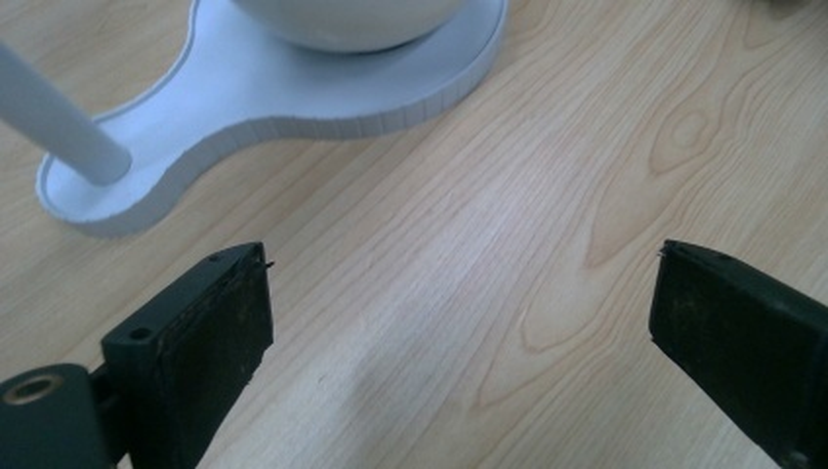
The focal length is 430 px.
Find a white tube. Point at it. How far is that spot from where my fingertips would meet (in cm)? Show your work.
Where the fingertips would meet: pixel (450, 262), depth: about 11.4 cm
White tube: pixel (38, 112), depth: about 14.7 cm
Ahead = object depth - fingertip depth = 14.7 - 11.4 = 3.3 cm
Right of the fingertips: about -14.1 cm
Down from the fingertips: about -5.0 cm
Total distance = sqrt(ahead^2 + right^2 + down^2) = sqrt(3.3^2 + (-14.1)^2 + (-5.0)^2) = 15.3 cm
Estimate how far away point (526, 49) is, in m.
0.22
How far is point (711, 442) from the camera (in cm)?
14.2
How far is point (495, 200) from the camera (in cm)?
18.4
